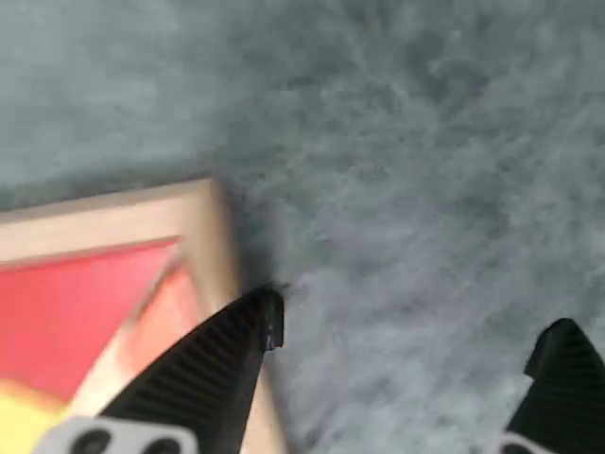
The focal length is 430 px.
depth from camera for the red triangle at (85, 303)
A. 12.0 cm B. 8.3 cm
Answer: A
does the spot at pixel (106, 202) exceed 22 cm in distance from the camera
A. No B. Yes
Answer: A
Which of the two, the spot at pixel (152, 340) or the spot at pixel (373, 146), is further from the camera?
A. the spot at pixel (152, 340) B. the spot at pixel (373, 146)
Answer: A
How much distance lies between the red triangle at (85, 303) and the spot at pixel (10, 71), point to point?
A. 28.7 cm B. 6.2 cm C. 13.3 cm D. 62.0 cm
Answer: B
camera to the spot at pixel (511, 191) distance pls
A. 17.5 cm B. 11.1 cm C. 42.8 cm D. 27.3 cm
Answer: B
